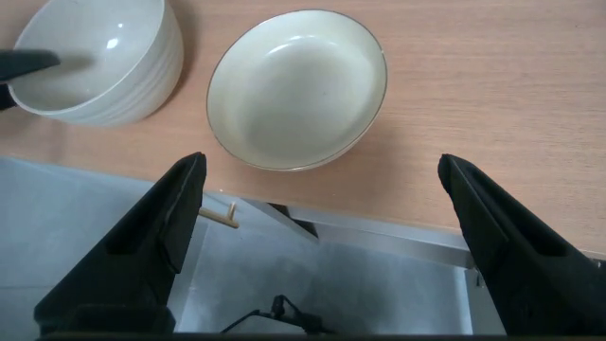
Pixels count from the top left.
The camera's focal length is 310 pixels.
What is the depth value of pixel (185,314)? [cm] No need to be exact. Write numbers in words.
Answer:
One hundred seven centimetres.
Range to the deep cream bowl at (95,57)? [cm] No need to be exact. Write numbers in words.
Answer:
Thirty-one centimetres.
In this picture, how far from the camera is pixel (26,236)? [cm] No need to be exact. Write numbers in words.
Answer:
Fifty-four centimetres.
What is the depth value of the shallow cream dish at (298,85)? [cm] No need to be exact. Write numbers in words.
Answer:
Twenty-nine centimetres.
Compute the depth of pixel (174,52) in camera coordinates. [cm] No need to be exact. Write numbers in words.
Answer:
Twenty-eight centimetres.
If I drew a straight line from the shallow cream dish at (298,85) to the deep cream bowl at (95,57), how long would it be? [cm] No need to be exact. Write numbers in words.
Answer:
Twenty-one centimetres.
Which is closer to the camera if you compare pixel (453,90) and pixel (405,247)?
Answer:
Pixel (453,90).
Checking: how far is pixel (233,162) from my camera right now? [cm] No need to be exact. Write numbers in words.
Answer:
Twenty-seven centimetres.
